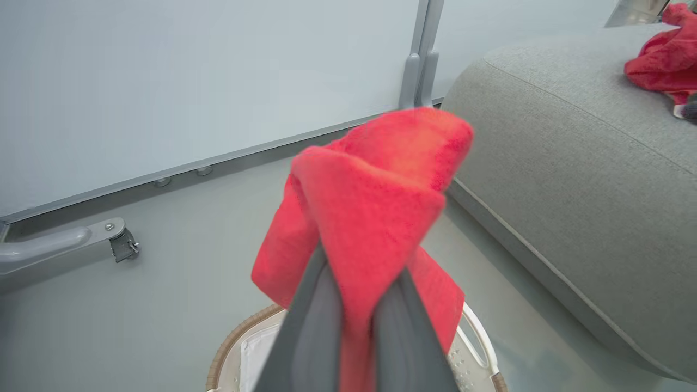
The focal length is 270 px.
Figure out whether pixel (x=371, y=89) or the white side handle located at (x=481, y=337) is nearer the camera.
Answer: the white side handle located at (x=481, y=337)
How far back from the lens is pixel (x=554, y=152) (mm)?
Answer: 367 mm
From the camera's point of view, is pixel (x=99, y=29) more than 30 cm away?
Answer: yes
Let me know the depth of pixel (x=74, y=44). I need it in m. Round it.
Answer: 0.37 m
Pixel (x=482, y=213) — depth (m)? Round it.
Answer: 0.52 m
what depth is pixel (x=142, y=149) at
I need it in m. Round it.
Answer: 0.53 m
